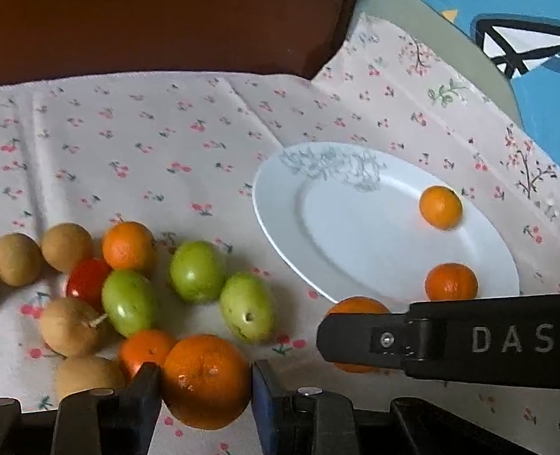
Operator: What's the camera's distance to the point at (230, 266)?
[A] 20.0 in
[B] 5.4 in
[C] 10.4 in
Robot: C
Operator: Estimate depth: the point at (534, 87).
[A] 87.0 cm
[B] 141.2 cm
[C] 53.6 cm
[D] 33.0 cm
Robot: D
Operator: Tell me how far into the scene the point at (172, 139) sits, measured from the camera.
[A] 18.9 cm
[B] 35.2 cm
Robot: B
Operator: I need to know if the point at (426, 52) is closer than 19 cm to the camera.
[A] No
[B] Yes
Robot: A
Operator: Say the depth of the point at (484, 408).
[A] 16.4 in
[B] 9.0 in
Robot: B
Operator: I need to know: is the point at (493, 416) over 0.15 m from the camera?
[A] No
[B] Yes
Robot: B
